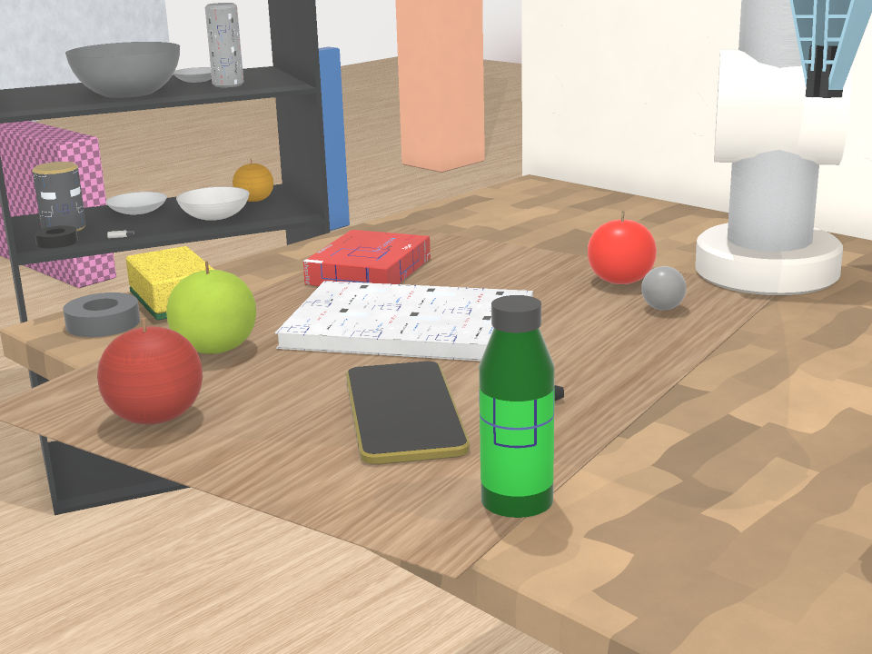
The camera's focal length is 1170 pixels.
Looking at the phone near (404, 413) and the book near (394, 320), the one further back is the book.
Looking through the camera, the bottle near (516, 411) is about 701 mm away.
Looking through the camera, the spot at pixel (860, 66) is about 1199 mm away.
The spot at pixel (78, 618) lies at roughly 1726 mm from the camera.
The extra depth of the spot at pixel (448, 257) over the spot at pixel (137, 407) is 391 mm.
Along the camera's viewing axis, the spot at pixel (722, 481) is 764 mm out.
